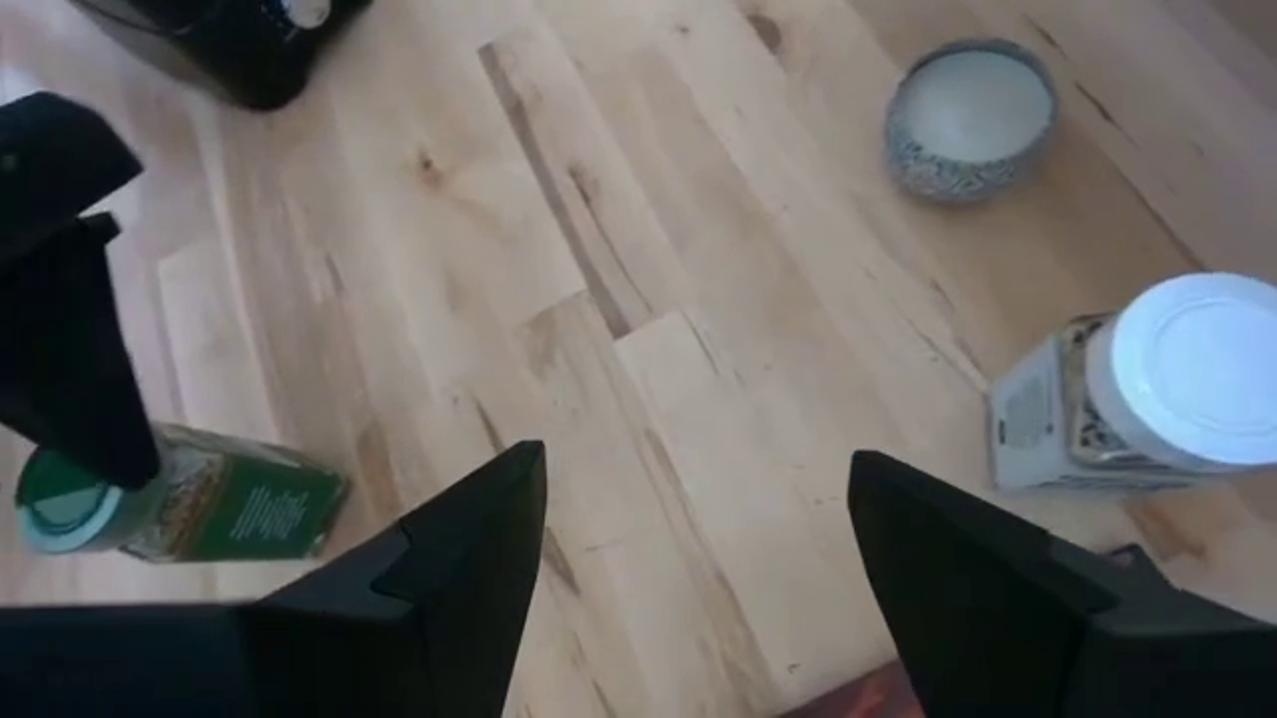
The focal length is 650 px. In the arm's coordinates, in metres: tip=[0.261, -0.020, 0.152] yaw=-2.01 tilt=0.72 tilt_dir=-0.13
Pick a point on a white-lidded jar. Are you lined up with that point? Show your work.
White-lidded jar: pixel (1182, 356)
Where the gripper would land if lowered vertically: (773, 533)
Offset right in the image ≈ 0.100 m
Offset up in the image ≈ 0.030 m
Image right, in the arm's axes = (cos(yaw), sin(yaw)) = (cos(-2.01), sin(-2.01)) = (-0.425, -0.905)
Image up, in the arm's axes = (-sin(yaw), cos(yaw)) = (0.905, -0.425)
Move = offset right × image right + offset up × image up = 0.100 × (-0.425, -0.905) + 0.030 × (0.905, -0.425) = (-0.015, -0.103) m
Goal = tip + move = (0.261, -0.020) + (-0.015, -0.103) = (0.246, -0.123) m
Distance to move = √((-0.015)² + (-0.103)²) = 0.104 m
Lined up (within 0.02 m)? 0.104 ≥ 0.02, so no
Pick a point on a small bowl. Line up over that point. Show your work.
Small bowl: pixel (972, 110)
Where the gripper would land if lowered vertically: (773, 533)
Offset right in the image ≈ 0.088 m
Offset up in the image ≈ 0.156 m
Image right, in the arm's axes = (cos(yaw), sin(yaw)) = (cos(-2.01), sin(-2.01)) = (-0.425, -0.905)
Image up, in the arm's axes = (-sin(yaw), cos(yaw)) = (0.905, -0.425)
Move = offset right × image right + offset up × image up = 0.088 × (-0.425, -0.905) + 0.156 × (0.905, -0.425) = (0.104, -0.146) m
Goal = tip + move = (0.261, -0.020) + (0.104, -0.146) = (0.365, -0.166) m
Distance to move = √(0.104² + (-0.146)²) = 0.179 m
Lined up to begin with (within 0.02 m)? 0.179 ≥ 0.02, so no
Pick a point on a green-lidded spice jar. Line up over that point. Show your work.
Green-lidded spice jar: pixel (242, 501)
Where the gripper would land if lowered vertically: (773, 533)
Offset right in the image ≈ -0.192 m
Offset up in the image ≈ 0.009 m
Image right, in the arm's axes = (cos(yaw), sin(yaw)) = (cos(-2.01), sin(-2.01)) = (-0.425, -0.905)
Image up, in the arm's axes = (-sin(yaw), cos(yaw)) = (0.905, -0.425)
Move = offset right × image right + offset up × image up = -0.192 × (-0.425, -0.905) + 0.009 × (0.905, -0.425) = (0.090, 0.170) m
Goal = tip + move = (0.261, -0.020) + (0.090, 0.170) = (0.351, 0.150) m
Distance to move = √(0.090² + 0.170²) = 0.192 m
Lined up to begin with (within 0.02 m)? 0.192 ≥ 0.02, so no
